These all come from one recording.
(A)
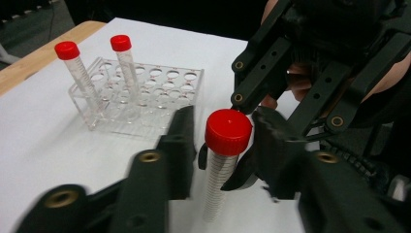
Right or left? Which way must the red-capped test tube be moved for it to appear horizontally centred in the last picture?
Right.

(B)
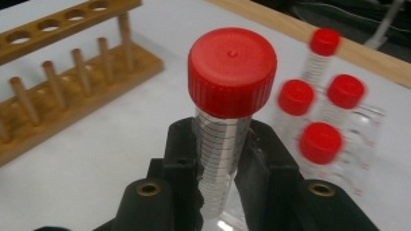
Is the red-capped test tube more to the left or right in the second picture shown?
Right.

